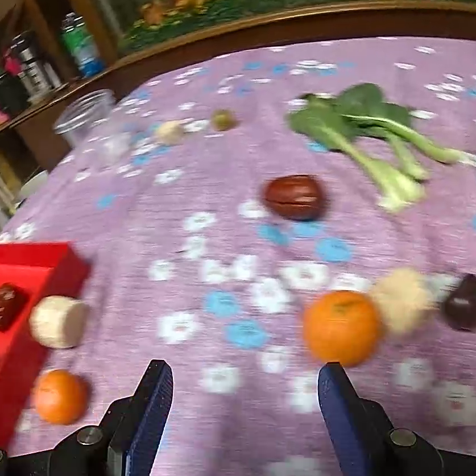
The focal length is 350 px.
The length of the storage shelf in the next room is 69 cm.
Q: open gripper how much for the red date @ (x=294, y=197)? Tell me briefly.
A: Looks like 0.031 meters.
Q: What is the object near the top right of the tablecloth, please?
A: Leafy green vegetable
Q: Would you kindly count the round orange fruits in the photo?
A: There are two round orange fruits.
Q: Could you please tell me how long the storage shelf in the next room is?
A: The storage shelf in the next room is 69 cm long.
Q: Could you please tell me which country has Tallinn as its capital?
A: Estonia
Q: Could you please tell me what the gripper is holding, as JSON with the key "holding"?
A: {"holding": null}
